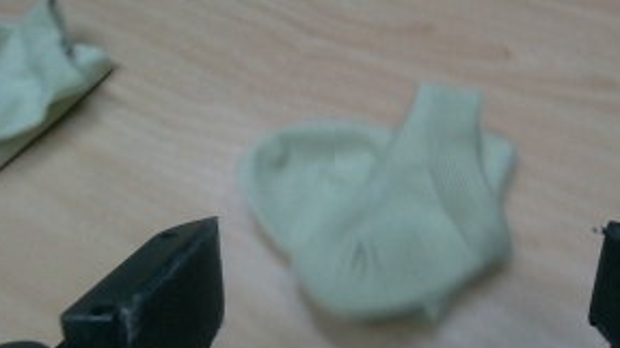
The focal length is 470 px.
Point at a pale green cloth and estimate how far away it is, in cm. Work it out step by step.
Location: (374, 197)
Edges: (280, 248), (507, 176)
Size in pixels = √((507 − 280)² + (248 − 176)²) = 238 px
Actual size ≈ 9.3 cm
Distance = focal length × actual size ÷ size in pixels = 470 × 9.3 ÷ 238 = 18.4 cm
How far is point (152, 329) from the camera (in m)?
0.070
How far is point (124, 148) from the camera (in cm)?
20.8
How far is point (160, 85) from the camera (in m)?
0.230
